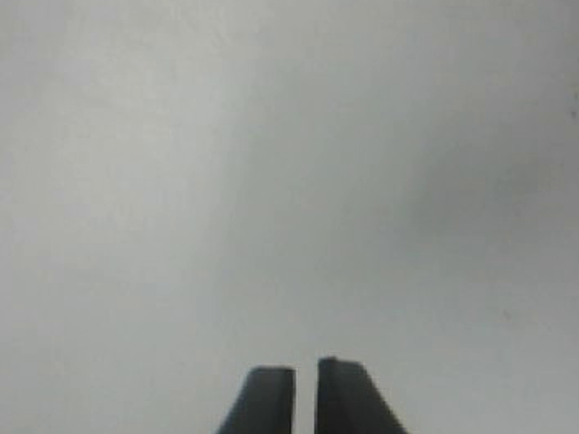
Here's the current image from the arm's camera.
1. What's the depth of the spot at pixel x=482, y=211 in this frame, in centimeters? Reply in plain English.
The spot at pixel x=482, y=211 has a depth from the camera of 18.7 cm.
2. i need the depth for the spot at pixel x=545, y=232
(in centimeters) Reply in plain English.
The spot at pixel x=545, y=232 appears at a camera distance of 18.6 cm.
3. How far is the spot at pixel x=115, y=30 from where the picture was taken, in centimeters? Reply in plain English.
Looking through the camera, the spot at pixel x=115, y=30 is about 18.4 cm away.
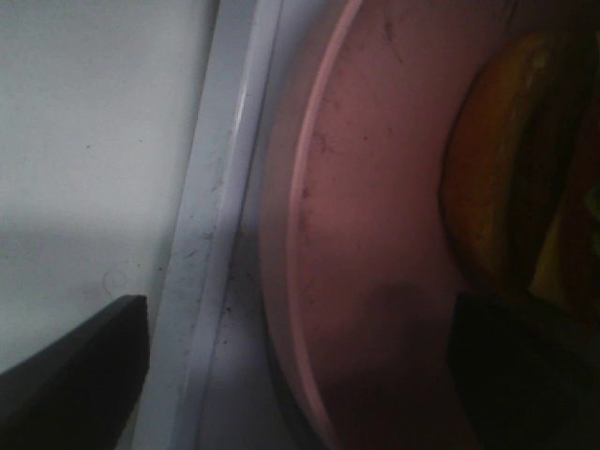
4. What's the depth of the spot at pixel x=145, y=23 in this frame, in centimeters? Reply in plain English.
The spot at pixel x=145, y=23 has a depth from the camera of 17.4 cm.
5. i need the depth for the spot at pixel x=14, y=183
(in centimeters) Reply in plain English.
The spot at pixel x=14, y=183 appears at a camera distance of 15.5 cm.
6. How far is the spot at pixel x=131, y=69 from where the picture was taken, in centimeters? Reply in plain English.
Looking through the camera, the spot at pixel x=131, y=69 is about 17.3 cm away.
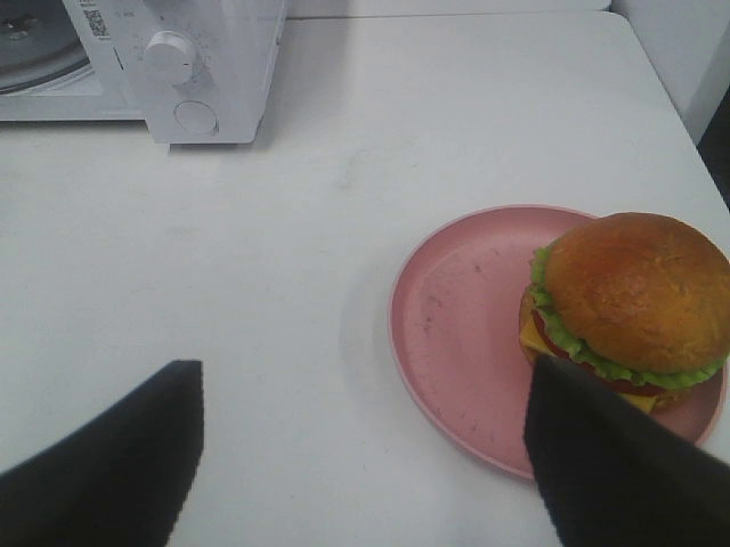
7. What's the depth of the spot at pixel x=260, y=245 in this frame, in centimeters? Reply in plain English.
The spot at pixel x=260, y=245 has a depth from the camera of 46.6 cm.
8. i need the depth for the spot at pixel x=467, y=347
(in centimeters) Reply in plain English.
The spot at pixel x=467, y=347 appears at a camera distance of 39.2 cm.
9. How far is the spot at pixel x=471, y=259 from where the picture was taken, in centimeters? Reply in plain English.
Looking through the camera, the spot at pixel x=471, y=259 is about 43.4 cm away.
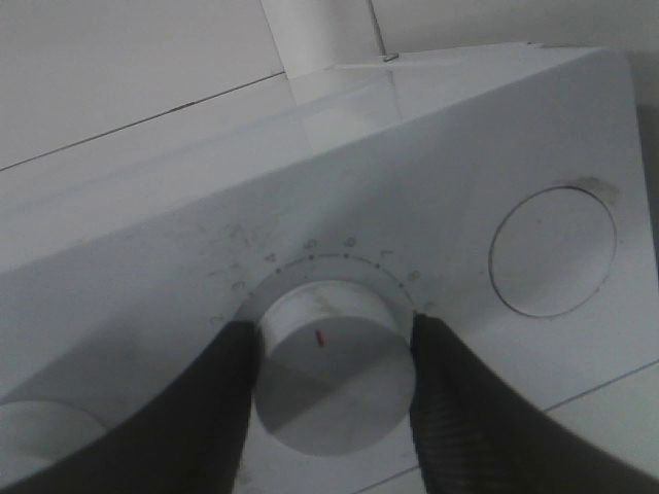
10. What's the depth of the spot at pixel x=581, y=347 in this frame, in centimeters? Reply in plain English.
The spot at pixel x=581, y=347 has a depth from the camera of 14.6 cm.
11. i need the depth for the spot at pixel x=495, y=109
(in centimeters) Reply in plain English.
The spot at pixel x=495, y=109 appears at a camera distance of 12.3 cm.
12. How far is the spot at pixel x=411, y=317 from where the picture was taken, in centimeters? Reply in plain English.
Looking through the camera, the spot at pixel x=411, y=317 is about 13.2 cm away.
